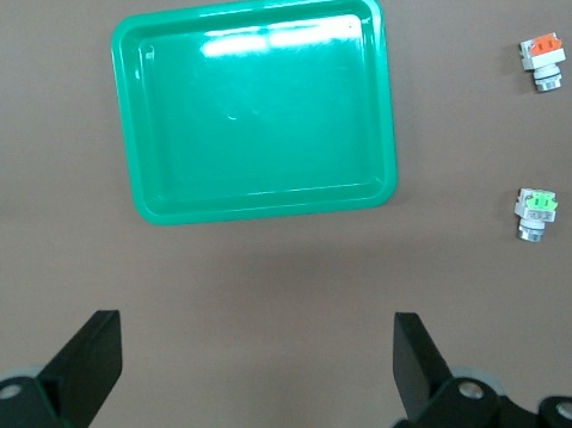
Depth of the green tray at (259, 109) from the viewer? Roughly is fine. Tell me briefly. Along the camera's viewing axis, the green tray at (259, 109) is 59 cm out.
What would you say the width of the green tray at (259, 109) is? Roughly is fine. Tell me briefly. The width of the green tray at (259, 109) is 33 cm.
